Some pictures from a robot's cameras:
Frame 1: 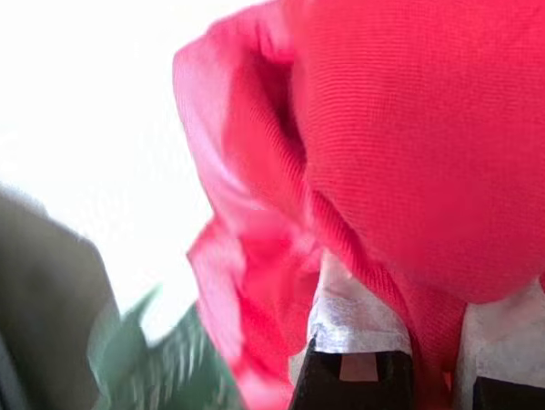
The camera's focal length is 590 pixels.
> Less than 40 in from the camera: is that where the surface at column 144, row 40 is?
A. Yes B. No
A. Yes
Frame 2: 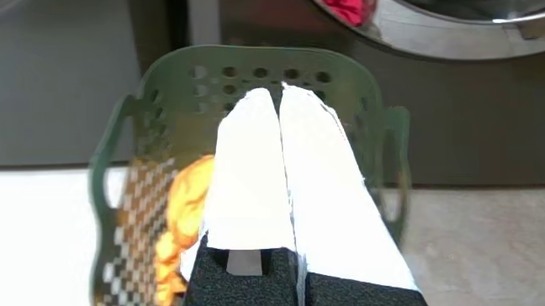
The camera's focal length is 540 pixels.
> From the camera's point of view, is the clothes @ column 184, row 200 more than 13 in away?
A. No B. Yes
B. Yes
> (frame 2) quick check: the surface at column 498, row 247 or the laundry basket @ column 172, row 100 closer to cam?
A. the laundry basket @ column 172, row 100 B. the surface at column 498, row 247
A. the laundry basket @ column 172, row 100
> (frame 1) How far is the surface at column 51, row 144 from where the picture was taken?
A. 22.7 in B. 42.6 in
A. 22.7 in
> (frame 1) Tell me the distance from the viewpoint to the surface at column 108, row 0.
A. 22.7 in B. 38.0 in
A. 22.7 in
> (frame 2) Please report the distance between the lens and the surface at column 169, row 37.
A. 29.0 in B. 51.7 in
A. 29.0 in
